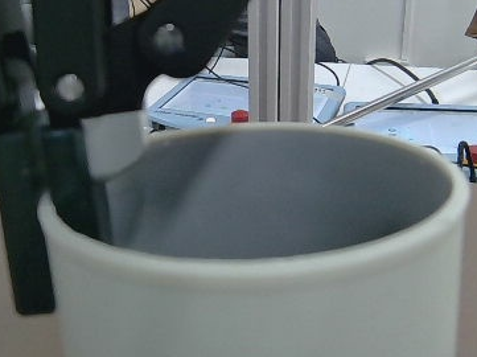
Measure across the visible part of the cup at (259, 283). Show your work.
Actual size ~ 7.4 cm
Edge pixels: (56, 283), (459, 283)
Size in the image = 459 - 56 = 403 px
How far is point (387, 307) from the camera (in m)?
0.098
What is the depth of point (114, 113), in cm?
12.3
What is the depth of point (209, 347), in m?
0.097
